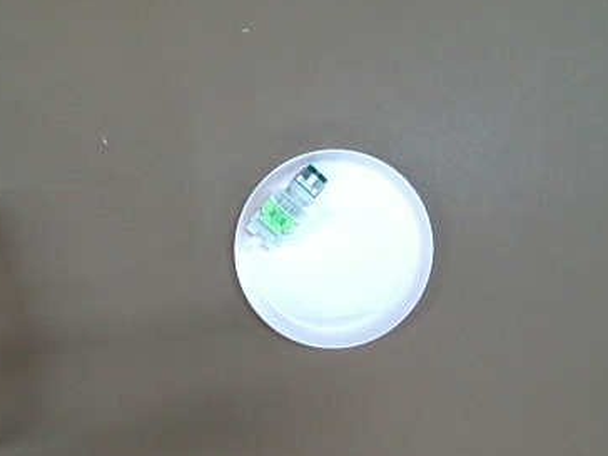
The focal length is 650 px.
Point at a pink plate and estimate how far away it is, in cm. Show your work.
Location: (361, 283)
Edge pixels: (234, 248), (433, 248)
Size in the image = 433 - 234 = 199 px
Physical size ≈ 18.4 cm
Depth = focal length × physical size / size in the image = 650 × 18.4 / 199 = 60.1 cm
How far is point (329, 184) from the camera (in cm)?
60.0
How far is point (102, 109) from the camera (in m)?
0.61
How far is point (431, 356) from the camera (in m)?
0.62
